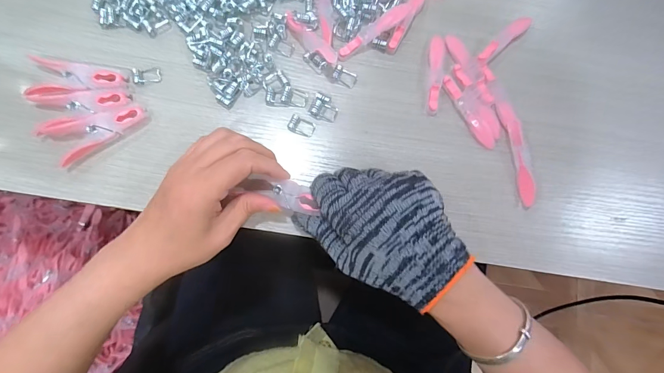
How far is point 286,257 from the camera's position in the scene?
1.663 feet

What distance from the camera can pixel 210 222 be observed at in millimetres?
250

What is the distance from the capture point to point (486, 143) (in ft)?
1.027

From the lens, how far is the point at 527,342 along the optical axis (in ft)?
0.802

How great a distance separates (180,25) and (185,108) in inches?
3.10

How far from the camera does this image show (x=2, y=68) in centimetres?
31.0

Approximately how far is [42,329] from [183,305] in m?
0.255

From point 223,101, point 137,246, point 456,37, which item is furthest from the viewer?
point 456,37

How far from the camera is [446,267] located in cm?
23.6

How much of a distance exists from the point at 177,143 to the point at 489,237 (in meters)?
0.289

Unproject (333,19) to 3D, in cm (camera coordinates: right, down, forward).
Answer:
(0.1, -15.8, 32.0)

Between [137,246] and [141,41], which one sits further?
[141,41]

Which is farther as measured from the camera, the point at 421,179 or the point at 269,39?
the point at 269,39

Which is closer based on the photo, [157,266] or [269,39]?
[157,266]

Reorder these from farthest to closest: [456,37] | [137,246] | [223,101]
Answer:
1. [456,37]
2. [223,101]
3. [137,246]

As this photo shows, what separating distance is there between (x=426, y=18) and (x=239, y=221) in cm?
26.3

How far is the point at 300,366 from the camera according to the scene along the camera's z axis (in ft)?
1.012

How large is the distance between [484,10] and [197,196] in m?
0.327

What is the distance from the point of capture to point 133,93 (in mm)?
303

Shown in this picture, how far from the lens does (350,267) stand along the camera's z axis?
0.831 feet

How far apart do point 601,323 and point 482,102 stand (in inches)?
43.32

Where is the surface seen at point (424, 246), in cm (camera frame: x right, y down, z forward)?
(6.4, 4.2, 23.7)

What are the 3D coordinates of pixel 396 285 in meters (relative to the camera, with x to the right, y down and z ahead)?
(0.046, 0.071, 0.244)
